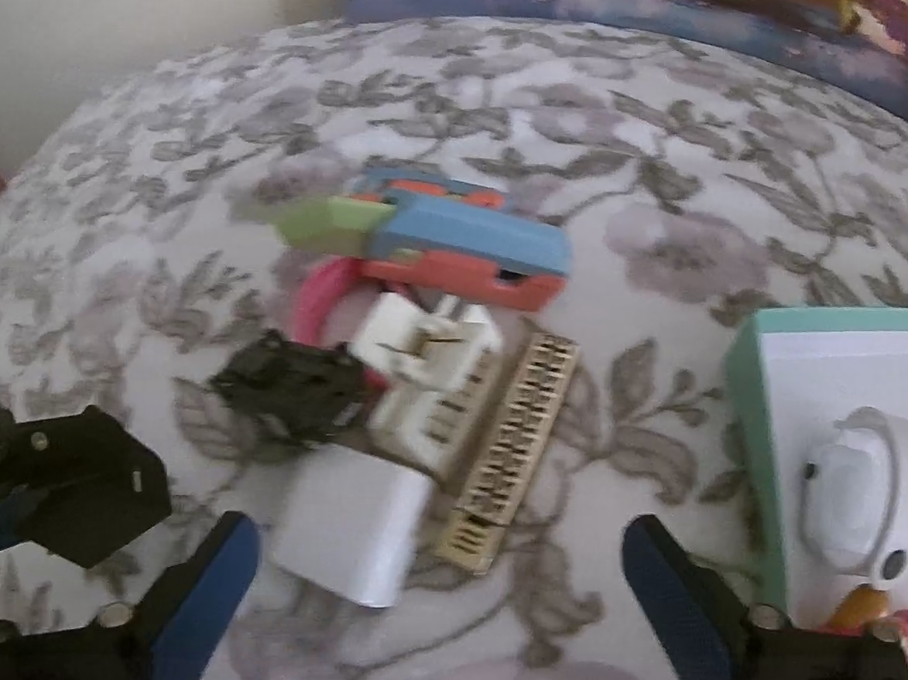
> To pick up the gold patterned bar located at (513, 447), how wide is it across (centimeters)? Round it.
Just about 2 cm.
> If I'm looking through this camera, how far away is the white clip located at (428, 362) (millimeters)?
It's about 132 mm away.
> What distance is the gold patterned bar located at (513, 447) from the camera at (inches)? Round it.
About 5 in.
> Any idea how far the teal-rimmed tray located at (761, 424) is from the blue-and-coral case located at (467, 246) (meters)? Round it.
roughly 0.11 m
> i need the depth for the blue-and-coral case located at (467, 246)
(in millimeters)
The camera is 147 mm from the blue-and-coral case located at (467, 246).
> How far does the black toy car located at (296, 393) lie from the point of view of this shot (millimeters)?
Roughly 140 mm from the viewpoint.
